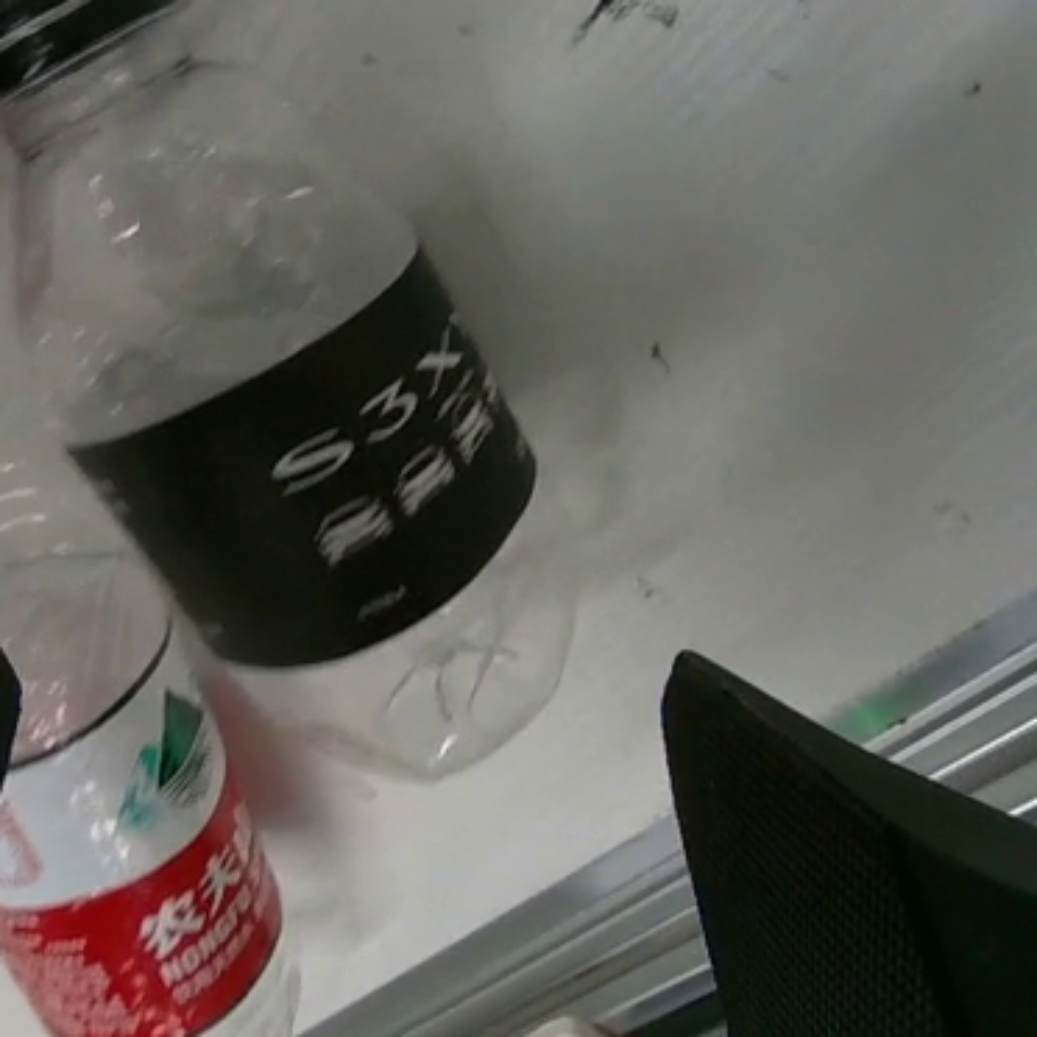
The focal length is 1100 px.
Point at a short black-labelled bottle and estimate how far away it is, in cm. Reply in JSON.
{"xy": [274, 391], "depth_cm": 13.9}
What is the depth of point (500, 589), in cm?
16.6
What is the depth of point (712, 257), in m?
0.175
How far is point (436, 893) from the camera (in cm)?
28.8
